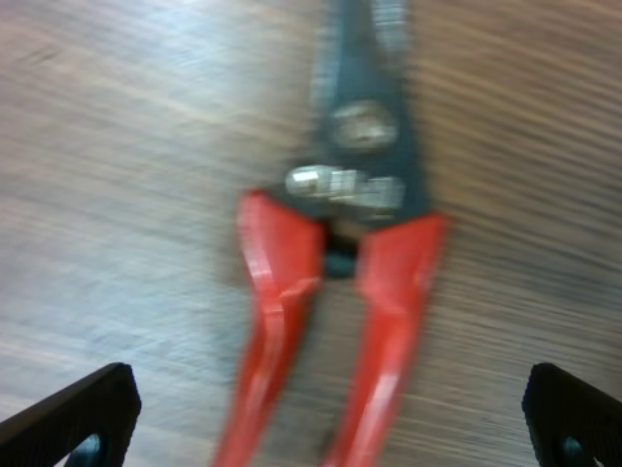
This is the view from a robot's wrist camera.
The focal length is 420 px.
Would the hand remain short of the pliers following a 60 mm forward move along its axis?
a) Yes
b) No
Answer: b)
From what the wrist cam shows, up or down to be dead-on the pliers?
a) up
b) down
Answer: a)
How much lateral travel brings the tool tip in line with the pliers (mm)?
Answer: 6 mm to the right
